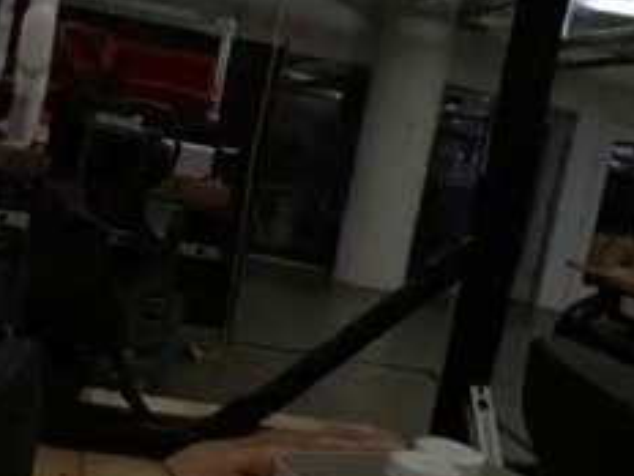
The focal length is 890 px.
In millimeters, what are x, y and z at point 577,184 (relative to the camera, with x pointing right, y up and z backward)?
(1519, 316, -5436)

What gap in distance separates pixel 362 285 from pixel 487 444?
465.3cm

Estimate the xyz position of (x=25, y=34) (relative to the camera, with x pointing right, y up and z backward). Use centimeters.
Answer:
(-92.5, 64.7, -271.2)

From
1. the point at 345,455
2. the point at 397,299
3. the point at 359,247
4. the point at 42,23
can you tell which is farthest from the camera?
the point at 359,247

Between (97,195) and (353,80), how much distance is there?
483.9 cm

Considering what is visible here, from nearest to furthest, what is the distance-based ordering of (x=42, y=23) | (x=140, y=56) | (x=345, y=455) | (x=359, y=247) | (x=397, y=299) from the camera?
1. (x=345, y=455)
2. (x=397, y=299)
3. (x=42, y=23)
4. (x=140, y=56)
5. (x=359, y=247)

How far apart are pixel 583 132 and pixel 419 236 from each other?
1.130 meters

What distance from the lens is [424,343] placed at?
4.908 metres

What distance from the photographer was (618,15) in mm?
5496

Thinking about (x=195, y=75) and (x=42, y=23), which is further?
(x=195, y=75)

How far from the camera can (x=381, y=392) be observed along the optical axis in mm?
4349

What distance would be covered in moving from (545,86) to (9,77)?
2.279 metres

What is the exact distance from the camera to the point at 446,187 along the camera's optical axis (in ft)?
17.989

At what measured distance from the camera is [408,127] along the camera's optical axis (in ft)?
17.713

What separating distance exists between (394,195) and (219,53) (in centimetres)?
138.2

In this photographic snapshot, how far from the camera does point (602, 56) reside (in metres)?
5.422

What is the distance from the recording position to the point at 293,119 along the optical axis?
17.352 feet

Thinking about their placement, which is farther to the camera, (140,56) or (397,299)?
(140,56)

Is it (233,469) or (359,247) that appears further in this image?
(359,247)

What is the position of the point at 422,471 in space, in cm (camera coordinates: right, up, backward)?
(6.1, -13.8, -53.6)

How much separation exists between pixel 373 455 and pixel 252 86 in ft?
15.503

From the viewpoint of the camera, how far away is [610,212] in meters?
5.441

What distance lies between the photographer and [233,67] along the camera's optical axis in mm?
5169
